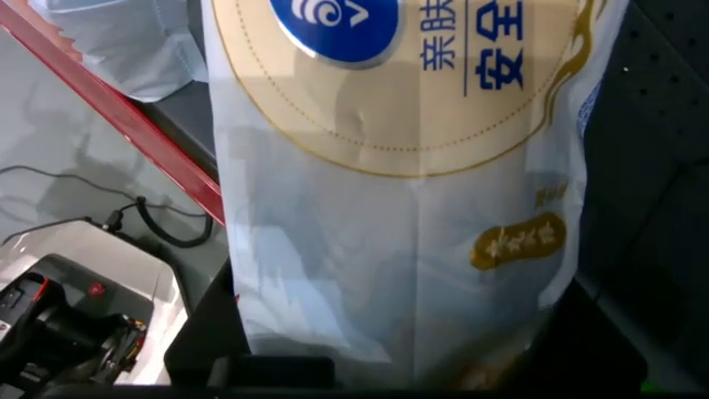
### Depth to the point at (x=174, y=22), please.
18.3 centimeters

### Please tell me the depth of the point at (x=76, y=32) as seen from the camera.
15.2 centimeters

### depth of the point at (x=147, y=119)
24.3 centimeters

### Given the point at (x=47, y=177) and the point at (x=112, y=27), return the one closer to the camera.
The point at (x=112, y=27)

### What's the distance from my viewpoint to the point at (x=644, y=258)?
32.0 centimeters

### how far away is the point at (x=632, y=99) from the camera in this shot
32.9 centimeters

